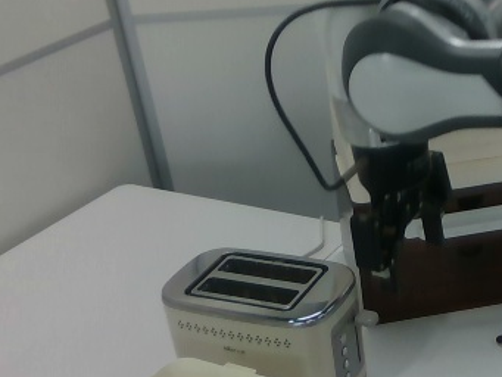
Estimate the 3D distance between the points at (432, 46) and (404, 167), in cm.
20.9
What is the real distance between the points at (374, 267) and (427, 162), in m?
0.114
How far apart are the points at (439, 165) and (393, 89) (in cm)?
27.7
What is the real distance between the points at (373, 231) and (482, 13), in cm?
24.1
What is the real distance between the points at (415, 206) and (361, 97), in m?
0.247
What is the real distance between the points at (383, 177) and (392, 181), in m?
0.010
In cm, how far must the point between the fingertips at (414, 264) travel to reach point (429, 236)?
4.4
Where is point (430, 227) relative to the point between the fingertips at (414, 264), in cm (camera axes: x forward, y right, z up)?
1.6, 1.8, 4.1
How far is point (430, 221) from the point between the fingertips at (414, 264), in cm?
5.1
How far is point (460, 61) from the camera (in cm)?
64.2
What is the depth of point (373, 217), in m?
0.859
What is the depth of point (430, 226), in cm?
97.7
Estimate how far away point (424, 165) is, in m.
0.864
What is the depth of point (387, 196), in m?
0.876
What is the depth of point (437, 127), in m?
0.686
